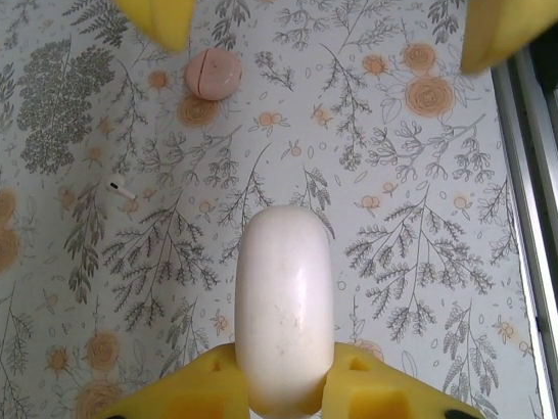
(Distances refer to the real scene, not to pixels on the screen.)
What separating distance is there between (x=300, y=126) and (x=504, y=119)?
16.5cm

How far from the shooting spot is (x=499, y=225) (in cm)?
29.4

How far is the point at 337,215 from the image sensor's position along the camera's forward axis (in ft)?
1.032

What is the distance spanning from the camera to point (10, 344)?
0.318m

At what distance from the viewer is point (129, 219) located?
340mm

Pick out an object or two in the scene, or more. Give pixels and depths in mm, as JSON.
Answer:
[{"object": "worktop", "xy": [427, 233], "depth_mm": 300}, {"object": "grooved grey metal rail", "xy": [550, 233], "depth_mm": 292}, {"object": "case", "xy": [284, 305], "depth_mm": 75}, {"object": "pale pink disc", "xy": [213, 75], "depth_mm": 353}]

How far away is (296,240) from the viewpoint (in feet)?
0.271

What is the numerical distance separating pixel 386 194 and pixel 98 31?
0.341m

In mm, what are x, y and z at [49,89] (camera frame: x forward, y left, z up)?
(402, 232, 121)

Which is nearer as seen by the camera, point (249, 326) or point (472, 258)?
point (249, 326)

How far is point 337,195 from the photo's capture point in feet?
1.050

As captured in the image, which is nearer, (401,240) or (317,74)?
(401,240)

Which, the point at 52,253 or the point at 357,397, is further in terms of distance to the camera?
the point at 52,253

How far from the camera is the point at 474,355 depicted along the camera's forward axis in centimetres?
26.8

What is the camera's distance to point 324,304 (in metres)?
0.079

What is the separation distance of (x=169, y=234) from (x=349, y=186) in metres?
0.153

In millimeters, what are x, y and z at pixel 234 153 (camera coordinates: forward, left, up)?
(346, 39, 48)

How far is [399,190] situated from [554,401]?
0.176 meters
